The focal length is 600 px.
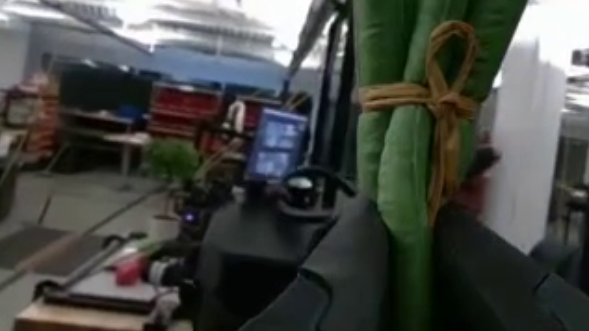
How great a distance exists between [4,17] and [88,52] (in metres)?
0.791

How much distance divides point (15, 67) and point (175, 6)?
1.612 m

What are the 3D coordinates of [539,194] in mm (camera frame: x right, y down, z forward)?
(2219, 262, 5251)

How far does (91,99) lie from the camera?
6016 mm

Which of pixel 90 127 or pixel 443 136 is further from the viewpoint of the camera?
pixel 90 127

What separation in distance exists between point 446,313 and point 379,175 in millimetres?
27

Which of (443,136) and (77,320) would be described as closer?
(443,136)

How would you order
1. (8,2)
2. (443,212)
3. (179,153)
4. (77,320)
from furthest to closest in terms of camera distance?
(8,2) → (179,153) → (77,320) → (443,212)

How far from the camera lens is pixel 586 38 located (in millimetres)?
5111

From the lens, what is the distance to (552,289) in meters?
0.069

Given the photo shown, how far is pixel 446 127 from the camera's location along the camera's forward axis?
0.319 feet

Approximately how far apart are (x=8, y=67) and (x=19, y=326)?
4813mm

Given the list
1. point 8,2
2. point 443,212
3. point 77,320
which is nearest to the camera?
point 443,212

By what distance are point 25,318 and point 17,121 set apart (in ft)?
15.344

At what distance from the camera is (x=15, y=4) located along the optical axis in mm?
5735

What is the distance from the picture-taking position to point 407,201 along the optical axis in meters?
0.094

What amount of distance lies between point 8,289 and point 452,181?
4.599 metres

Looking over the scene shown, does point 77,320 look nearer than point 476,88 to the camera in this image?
No

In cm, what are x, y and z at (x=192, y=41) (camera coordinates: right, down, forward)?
(-94.7, -117.4, 574.6)

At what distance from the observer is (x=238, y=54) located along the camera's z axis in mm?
5719

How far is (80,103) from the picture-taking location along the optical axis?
6025 mm

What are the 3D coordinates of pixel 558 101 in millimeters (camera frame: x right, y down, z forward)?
(2357, -569, 5116)

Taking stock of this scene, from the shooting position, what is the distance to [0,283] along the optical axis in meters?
4.306
